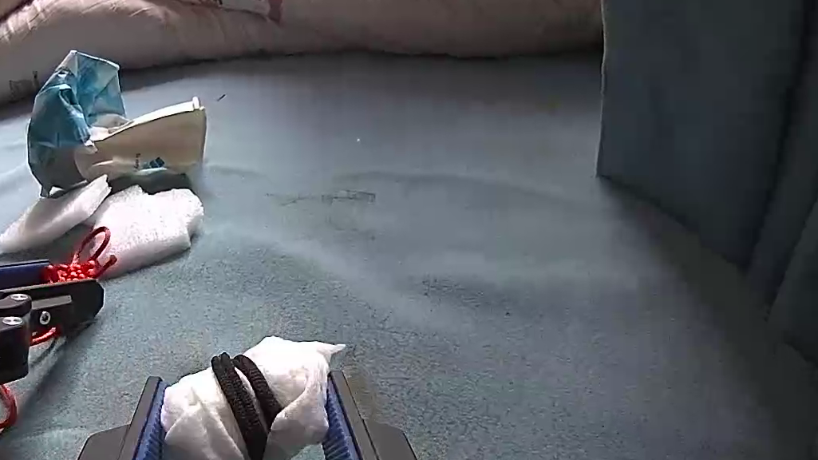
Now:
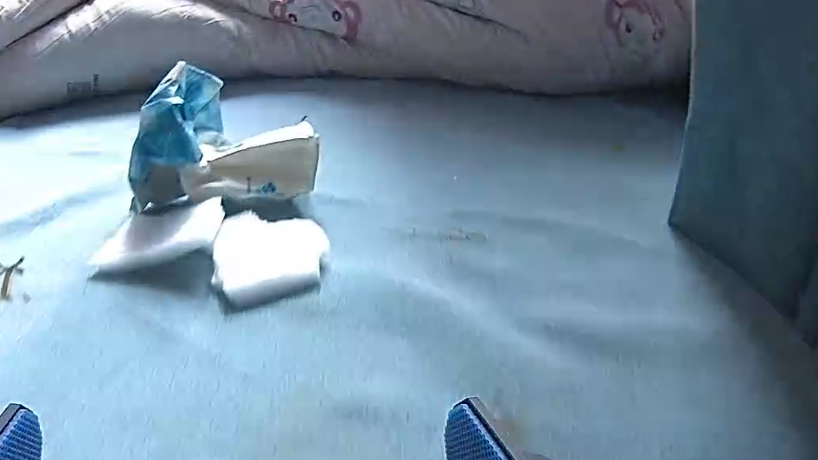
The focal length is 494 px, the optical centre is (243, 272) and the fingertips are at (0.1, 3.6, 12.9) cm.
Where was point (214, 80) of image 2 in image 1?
[109, 65]
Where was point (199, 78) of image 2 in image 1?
[93, 64]
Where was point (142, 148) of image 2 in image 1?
[34, 134]
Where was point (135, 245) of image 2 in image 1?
[32, 225]
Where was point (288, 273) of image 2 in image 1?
[157, 240]
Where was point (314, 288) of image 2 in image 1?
[183, 254]
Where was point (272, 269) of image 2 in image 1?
[142, 237]
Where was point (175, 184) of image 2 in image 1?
[72, 166]
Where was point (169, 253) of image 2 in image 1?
[56, 230]
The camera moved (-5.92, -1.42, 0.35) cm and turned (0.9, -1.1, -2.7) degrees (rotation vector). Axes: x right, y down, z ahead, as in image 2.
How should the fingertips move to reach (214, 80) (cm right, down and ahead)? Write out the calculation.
In image 1: (109, 65)
Lens distortion: too large to triangulate
Estimated depth ≈ 30.5 cm
Right of the camera ≈ -1.9 cm
Down from the camera ≈ -12.5 cm
Offset = (right, down, depth) − fingertips = (-1.9, -12.5, 30.5) − (0.1, 3.6, 12.9) = (-2.0, -16.1, 17.6) cm
Between the fingers? no
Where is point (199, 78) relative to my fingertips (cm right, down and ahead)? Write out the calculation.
In image 1: (93, 64)
Lens distortion: too large to triangulate
Estimated depth ≈ 29.5 cm
Right of the camera ≈ -2.8 cm
Down from the camera ≈ -12.3 cm
Offset = (right, down, depth) − fingertips = (-2.8, -12.3, 29.5) − (0.1, 3.6, 12.9) = (-2.9, -15.9, 16.6) cm
Between the fingers? no
